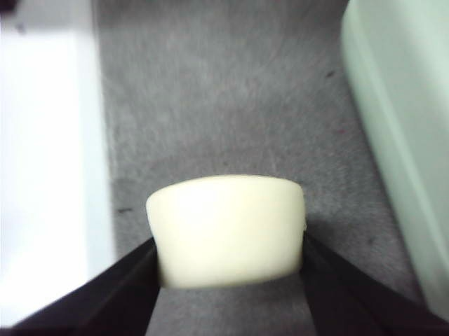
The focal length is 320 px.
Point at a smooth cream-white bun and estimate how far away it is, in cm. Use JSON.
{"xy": [226, 230], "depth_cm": 9.4}
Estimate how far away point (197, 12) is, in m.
0.23
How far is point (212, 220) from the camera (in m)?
0.10
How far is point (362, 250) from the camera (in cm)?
16.9
